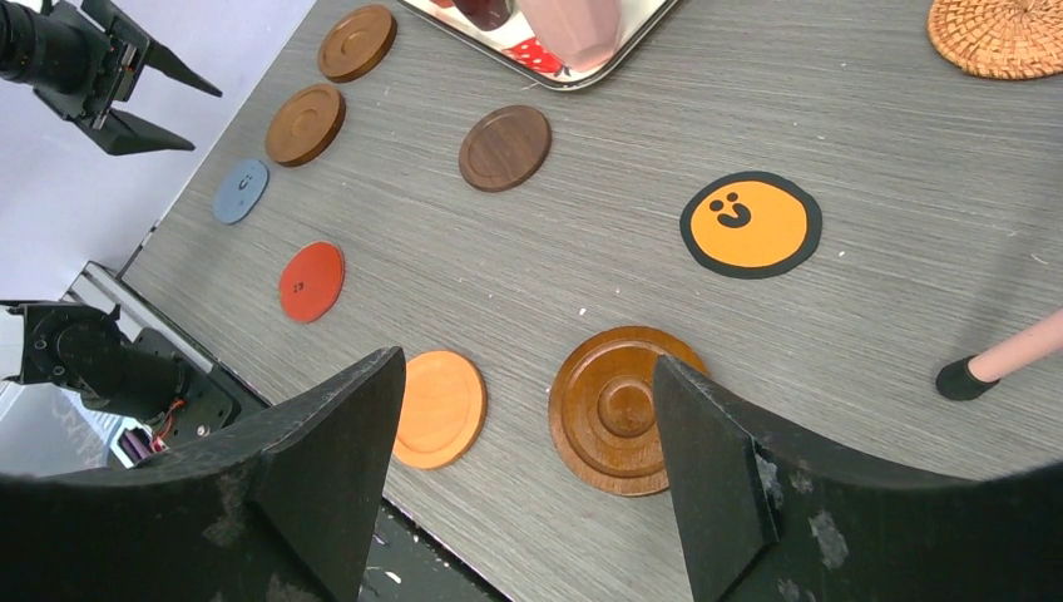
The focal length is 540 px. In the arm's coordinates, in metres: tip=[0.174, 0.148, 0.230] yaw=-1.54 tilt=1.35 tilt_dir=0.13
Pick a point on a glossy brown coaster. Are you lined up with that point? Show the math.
Glossy brown coaster: pixel (603, 420)
Where the gripper would land if lowered straight down: (674, 473)
Gap right in the picture: about -0.040 m
Gap up in the picture: about 0.035 m
Picture right, in the arm's axes = (cos(yaw), sin(yaw)) = (cos(-1.54), sin(-1.54)) = (0.031, -1.000)
Picture up, in the arm's axes = (-sin(yaw), cos(yaw)) = (1.000, 0.031)
Move = gap right * picture right + gap up * picture up = -0.040 * (0.031, -1.000) + 0.035 * (1.000, 0.031) = (0.034, 0.041) m
Goal = tip + move = (0.174, 0.148) + (0.034, 0.041) = (0.208, 0.189) m
Distance to move = sqrt(0.034^2 + 0.041^2) = 0.053 m
Lined up (within 0.02 m)? 0.053 >= 0.02, so no
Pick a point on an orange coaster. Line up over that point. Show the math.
Orange coaster: pixel (444, 401)
Where the gripper would land if lowered straight down: (674, 473)
Gap right in the picture: about -0.163 m
Gap up in the picture: about 0.060 m
Picture right, in the arm's axes = (cos(yaw), sin(yaw)) = (cos(-1.54), sin(-1.54)) = (0.031, -1.000)
Picture up, in the arm's axes = (-sin(yaw), cos(yaw)) = (1.000, 0.031)
Move = gap right * picture right + gap up * picture up = -0.163 * (0.031, -1.000) + 0.060 * (1.000, 0.031) = (0.055, 0.165) m
Goal = tip + move = (0.174, 0.148) + (0.055, 0.165) = (0.229, 0.313) m
Distance to move = sqrt(0.055^2 + 0.165^2) = 0.174 m
Lined up already (within 0.02 m)? 0.174 >= 0.02, so no
